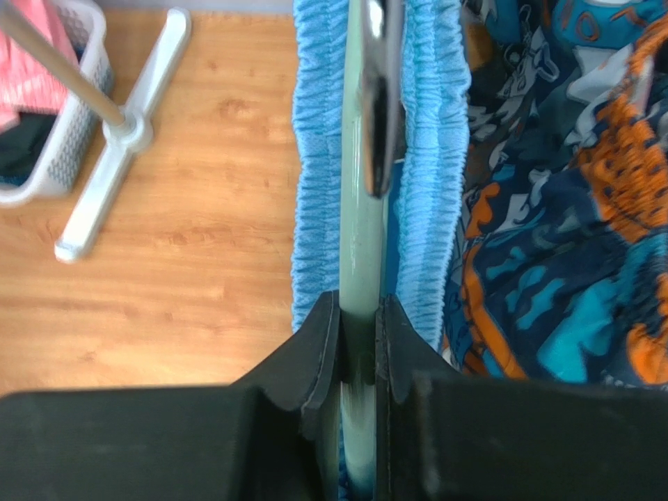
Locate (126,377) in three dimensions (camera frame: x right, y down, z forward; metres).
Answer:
(-0.258, 0.159, 0.571)

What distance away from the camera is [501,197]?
350 millimetres

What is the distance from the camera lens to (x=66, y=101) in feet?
1.892

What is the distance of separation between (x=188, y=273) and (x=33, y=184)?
0.641 ft

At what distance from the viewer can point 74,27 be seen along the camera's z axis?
578 mm

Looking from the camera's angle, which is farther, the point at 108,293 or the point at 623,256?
the point at 108,293

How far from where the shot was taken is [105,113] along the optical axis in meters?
0.552

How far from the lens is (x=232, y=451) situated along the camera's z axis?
3.7cm

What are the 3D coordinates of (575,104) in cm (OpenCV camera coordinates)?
(16.5, -10.0, 29.7)

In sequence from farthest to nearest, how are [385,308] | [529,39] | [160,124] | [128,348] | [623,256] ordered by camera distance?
1. [160,124]
2. [128,348]
3. [529,39]
4. [623,256]
5. [385,308]

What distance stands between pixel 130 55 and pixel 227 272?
1.158 feet

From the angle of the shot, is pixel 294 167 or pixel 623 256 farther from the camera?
pixel 294 167

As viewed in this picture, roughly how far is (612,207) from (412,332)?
15.5 cm

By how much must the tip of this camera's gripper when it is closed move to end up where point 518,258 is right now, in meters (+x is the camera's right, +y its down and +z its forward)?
(0.100, -0.012, 0.107)

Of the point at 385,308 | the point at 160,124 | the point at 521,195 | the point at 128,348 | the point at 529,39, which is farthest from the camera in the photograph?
the point at 160,124

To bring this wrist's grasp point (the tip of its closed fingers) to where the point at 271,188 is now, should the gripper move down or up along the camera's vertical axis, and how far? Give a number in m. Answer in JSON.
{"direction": "up", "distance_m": 0.100}

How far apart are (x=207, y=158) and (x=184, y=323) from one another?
22.4 centimetres

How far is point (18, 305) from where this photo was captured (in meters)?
0.596

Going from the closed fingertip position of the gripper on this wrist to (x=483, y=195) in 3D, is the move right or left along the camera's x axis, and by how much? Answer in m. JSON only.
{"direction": "right", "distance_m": 0.119}

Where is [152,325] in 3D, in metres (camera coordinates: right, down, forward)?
(-0.231, 0.095, 0.581)

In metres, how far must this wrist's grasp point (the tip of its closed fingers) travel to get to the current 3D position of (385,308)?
0.028

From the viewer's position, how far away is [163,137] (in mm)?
630

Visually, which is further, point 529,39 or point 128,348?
point 128,348

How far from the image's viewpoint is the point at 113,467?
32 millimetres

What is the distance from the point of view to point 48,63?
449 millimetres

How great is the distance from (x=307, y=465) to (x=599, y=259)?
192 millimetres

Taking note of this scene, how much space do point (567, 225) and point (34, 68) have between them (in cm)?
63.0
